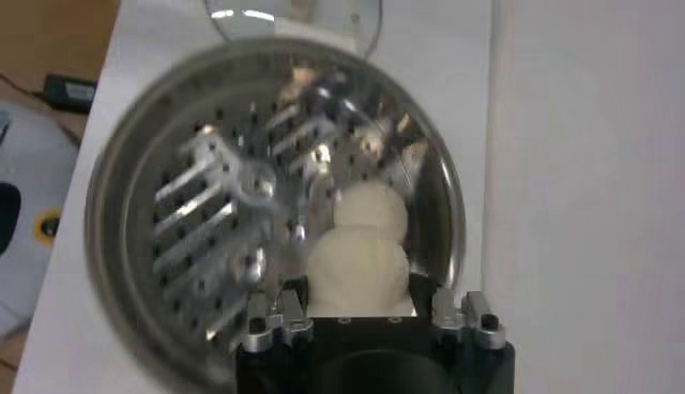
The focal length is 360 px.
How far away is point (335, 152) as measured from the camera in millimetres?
348

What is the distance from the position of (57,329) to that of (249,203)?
27.8 cm

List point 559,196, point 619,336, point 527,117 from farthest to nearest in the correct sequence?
1. point 527,117
2. point 559,196
3. point 619,336

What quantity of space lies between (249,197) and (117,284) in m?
0.121

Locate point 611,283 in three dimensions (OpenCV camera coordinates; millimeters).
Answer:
(296, 91, 392)

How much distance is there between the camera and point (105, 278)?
225 millimetres

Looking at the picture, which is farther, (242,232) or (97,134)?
(97,134)

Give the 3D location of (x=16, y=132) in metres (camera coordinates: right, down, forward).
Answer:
(-0.750, -0.157, 0.801)

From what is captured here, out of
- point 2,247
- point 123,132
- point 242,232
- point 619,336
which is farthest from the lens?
point 2,247

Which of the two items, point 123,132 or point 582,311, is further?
point 582,311

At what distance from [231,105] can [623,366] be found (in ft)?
1.540

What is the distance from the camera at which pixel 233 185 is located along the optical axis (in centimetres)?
31.6

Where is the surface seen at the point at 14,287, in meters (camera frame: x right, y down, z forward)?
(-0.714, 0.185, 0.758)

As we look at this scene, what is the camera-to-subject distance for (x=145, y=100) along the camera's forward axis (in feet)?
0.874

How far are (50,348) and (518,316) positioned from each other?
1.882 feet

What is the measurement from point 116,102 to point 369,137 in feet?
1.082

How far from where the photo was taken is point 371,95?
1.097 feet

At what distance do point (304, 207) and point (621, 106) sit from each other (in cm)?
39.7

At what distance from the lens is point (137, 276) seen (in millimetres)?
272

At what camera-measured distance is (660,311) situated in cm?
34.6

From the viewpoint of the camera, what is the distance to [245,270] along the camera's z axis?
30.8 centimetres

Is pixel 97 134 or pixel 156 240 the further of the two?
pixel 97 134

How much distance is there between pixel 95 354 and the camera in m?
0.394
